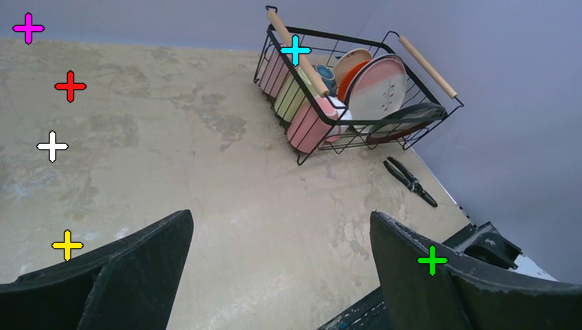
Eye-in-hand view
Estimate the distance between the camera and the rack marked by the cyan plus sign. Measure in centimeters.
55.8 cm, roughly.

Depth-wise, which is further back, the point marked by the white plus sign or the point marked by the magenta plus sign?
That's the point marked by the magenta plus sign.

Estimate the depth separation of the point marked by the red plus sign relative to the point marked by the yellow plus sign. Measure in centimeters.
It's 14.9 cm farther away.

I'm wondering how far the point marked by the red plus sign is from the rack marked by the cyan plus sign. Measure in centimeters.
It comes to 42.3 cm.

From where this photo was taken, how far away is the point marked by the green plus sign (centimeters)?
Maybe 8.3 cm.

